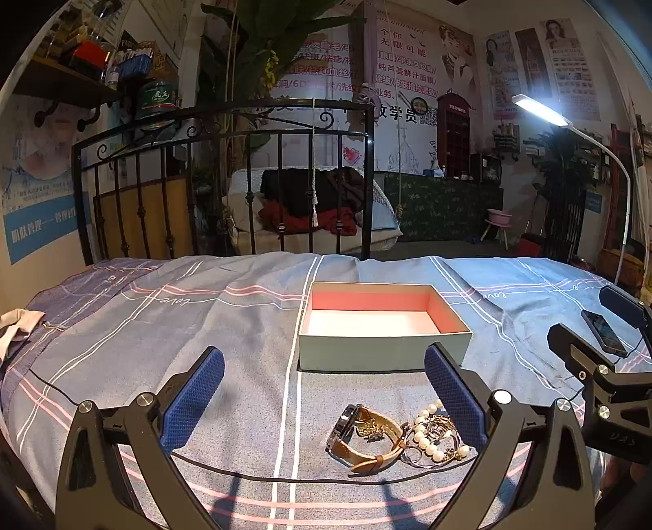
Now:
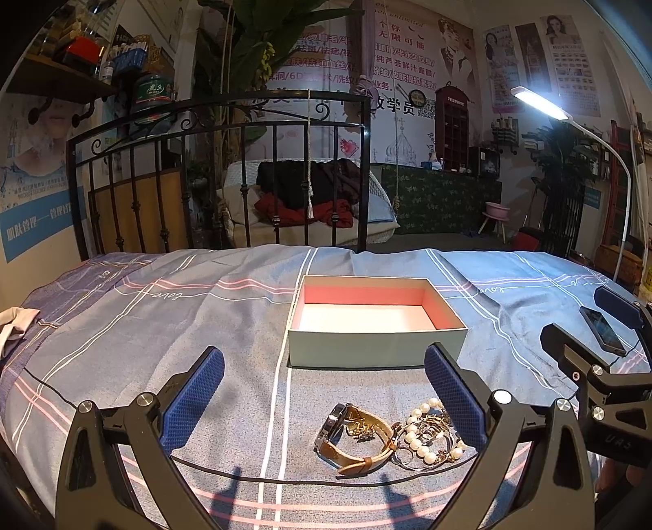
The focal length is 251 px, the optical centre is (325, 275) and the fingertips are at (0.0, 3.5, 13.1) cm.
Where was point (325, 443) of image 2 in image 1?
[337, 443]
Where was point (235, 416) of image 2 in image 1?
[247, 418]
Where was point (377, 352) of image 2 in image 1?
[385, 356]
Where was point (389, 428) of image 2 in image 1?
[398, 428]
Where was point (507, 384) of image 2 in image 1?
[511, 385]
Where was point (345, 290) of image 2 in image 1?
[351, 296]
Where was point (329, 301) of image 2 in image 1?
[336, 307]
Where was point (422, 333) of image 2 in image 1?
[427, 337]
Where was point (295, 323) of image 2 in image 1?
[304, 328]
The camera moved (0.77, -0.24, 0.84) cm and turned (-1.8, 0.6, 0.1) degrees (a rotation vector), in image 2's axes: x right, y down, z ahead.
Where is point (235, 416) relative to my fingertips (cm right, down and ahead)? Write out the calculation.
In image 1: (247, 418)
Lens distortion: too large to triangulate
Depth ≈ 18.6 cm
Right of the camera ≈ -8.0 cm
Down from the camera ≈ 12.5 cm
Offset = (right, down, depth) - fingertips = (-8.0, 12.5, 18.6) - (0.0, 3.5, 13.1) = (-8.0, 9.0, 5.5) cm
If I closed now, would that point be between the fingertips? no
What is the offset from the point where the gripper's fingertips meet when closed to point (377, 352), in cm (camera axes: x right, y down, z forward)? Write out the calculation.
In image 1: (385, 356)
Lens distortion: small
With the camera's turn undone = (385, 356) rotated by (1.8, -0.6, -0.1) degrees = (382, 347)
Parallax in x = 382 - 377 = 5 px, too small to triangulate
Depth ≈ 25.2 cm
Right of the camera ≈ 5.5 cm
Down from the camera ≈ 8.2 cm
Offset = (right, down, depth) - fingertips = (5.5, 8.2, 25.2) - (0.0, 3.5, 13.1) = (5.5, 4.7, 12.1) cm
If I closed now, would that point be between the fingertips? no
